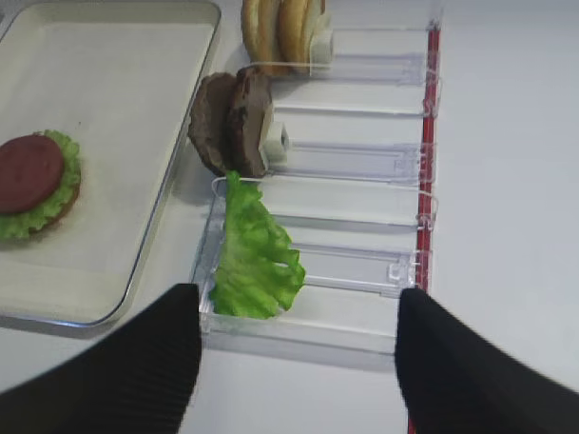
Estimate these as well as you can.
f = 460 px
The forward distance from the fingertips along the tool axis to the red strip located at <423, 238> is 23.4 centimeters.
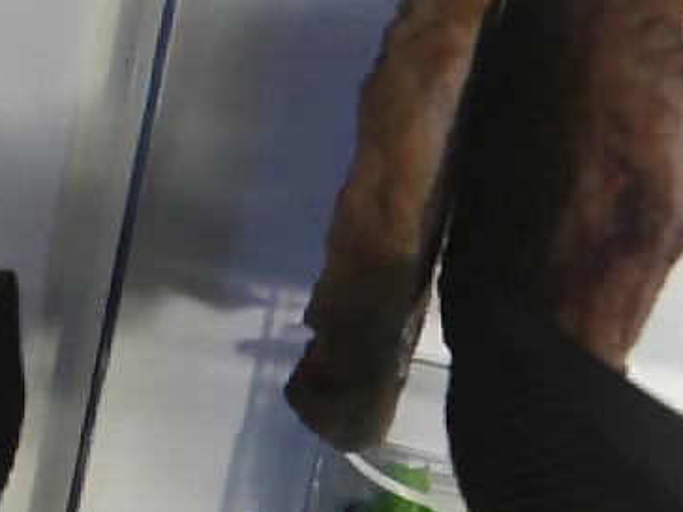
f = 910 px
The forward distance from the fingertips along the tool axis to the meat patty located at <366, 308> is 1.0 centimeters.
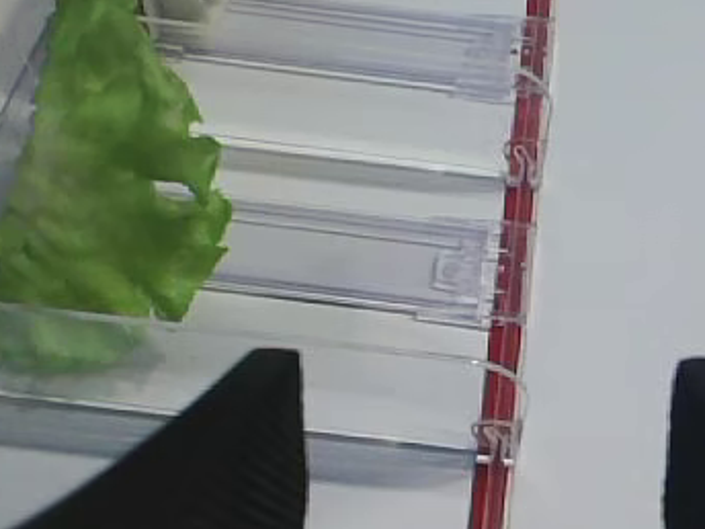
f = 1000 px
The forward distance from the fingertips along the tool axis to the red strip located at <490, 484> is 13.8 centimeters.
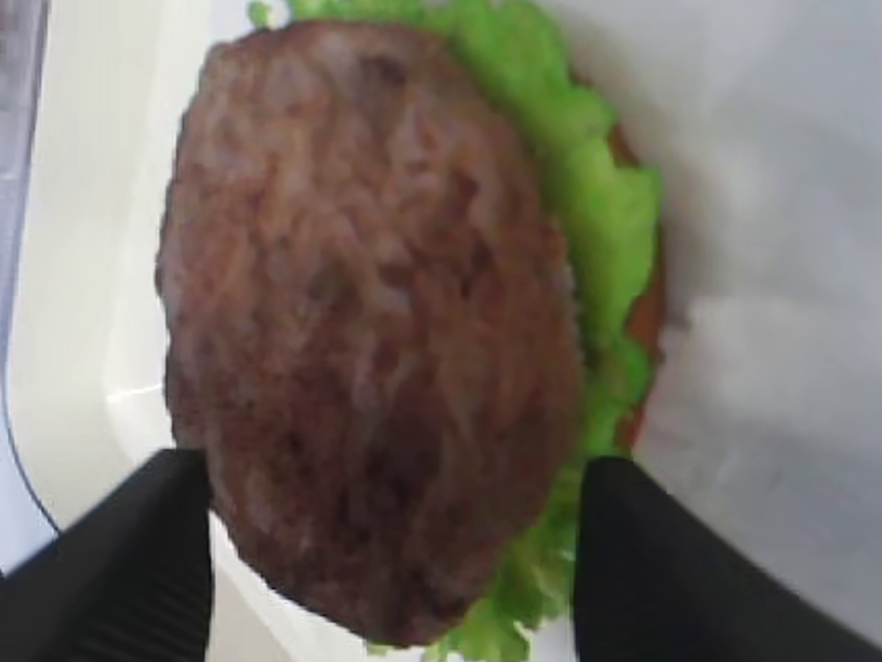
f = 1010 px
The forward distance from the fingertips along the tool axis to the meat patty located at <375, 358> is 2.0 centimeters.
